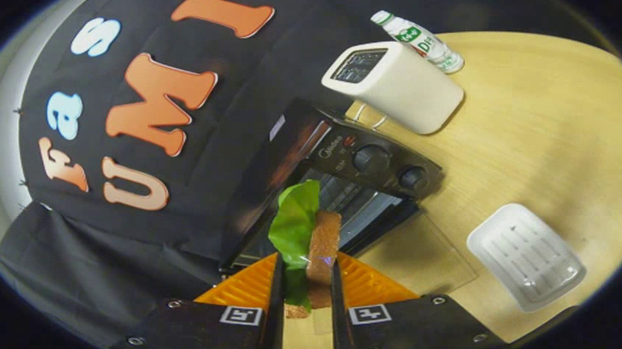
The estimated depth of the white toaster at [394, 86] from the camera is 29.7 centimeters.
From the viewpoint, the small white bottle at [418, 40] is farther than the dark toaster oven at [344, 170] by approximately 7.7 centimeters.
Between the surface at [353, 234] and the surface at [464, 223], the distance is 16.7 centimeters.
